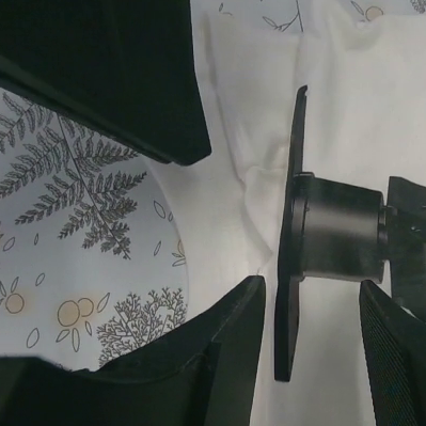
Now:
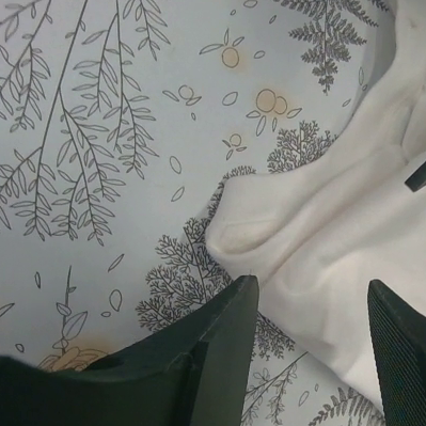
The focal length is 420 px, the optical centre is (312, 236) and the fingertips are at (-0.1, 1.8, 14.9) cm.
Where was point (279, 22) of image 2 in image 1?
[44, 236]
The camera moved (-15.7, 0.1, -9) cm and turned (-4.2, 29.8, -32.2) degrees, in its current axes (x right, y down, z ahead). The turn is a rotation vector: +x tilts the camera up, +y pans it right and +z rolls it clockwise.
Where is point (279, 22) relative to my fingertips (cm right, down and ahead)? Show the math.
Match in image 1: (44, 236)
Lens distortion: small
With the camera's turn undone = (44, 236) rotated by (4.2, -29.8, 32.2) degrees = (-376, -155)
Disparity in x = -376 - 279 = -655 px
Pixels from centre = -376 - 312 = -688 px
Depth = (focal length · move right - pixels from centre · move ahead) / disparity = (420 · (-15.7) - (-688) · (-9)) / (-655) = (-6594 - 6192) / (-655) = -12786 / (-655) = 19.5 cm
Right of the camera = (x - centre x) · depth / focal length = (279 - 312) · 19.5 / 420 = -1.5 cm
Down from the camera = (y - centre y) · depth / focal length = (22 - 236) · 19.5 / 420 = -9.9 cm
From the fingertips = (right, down, depth) - fingertips = (-1.5, -9.9, 19.5) - (-0.1, 1.8, 14.9) = (-1.4, -11.7, 4.6) cm
Between the fingers? no
